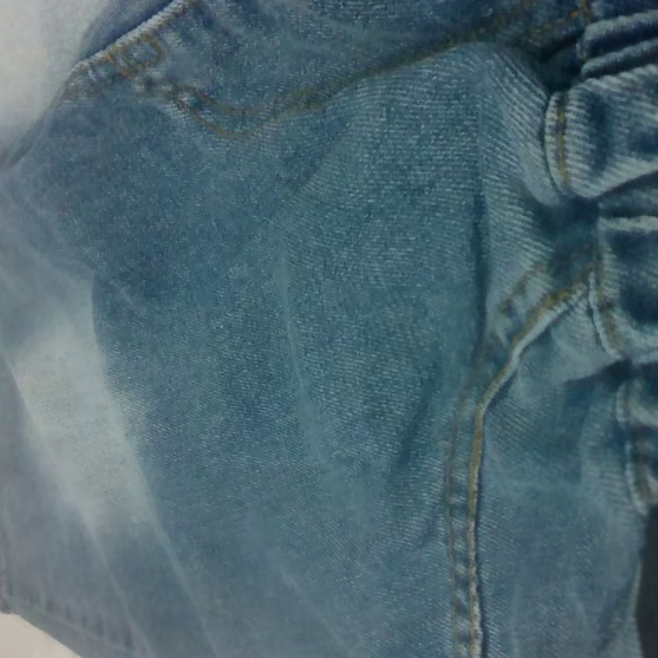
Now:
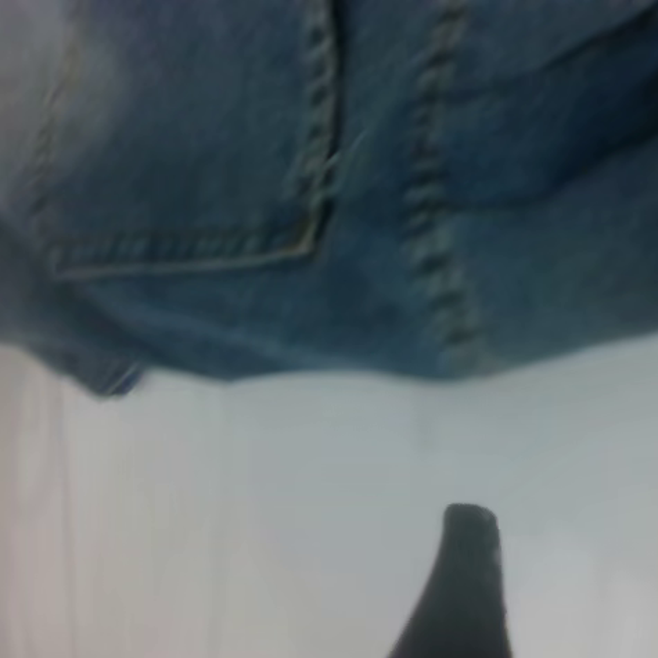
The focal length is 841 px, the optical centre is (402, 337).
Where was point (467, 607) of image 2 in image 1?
on the gripper
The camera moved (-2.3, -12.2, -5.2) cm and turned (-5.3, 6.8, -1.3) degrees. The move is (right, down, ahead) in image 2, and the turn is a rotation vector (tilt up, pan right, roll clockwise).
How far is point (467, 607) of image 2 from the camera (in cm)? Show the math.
Same point in image 1: it moves with the camera, so can't triangulate
Depth ~ 9.6 cm
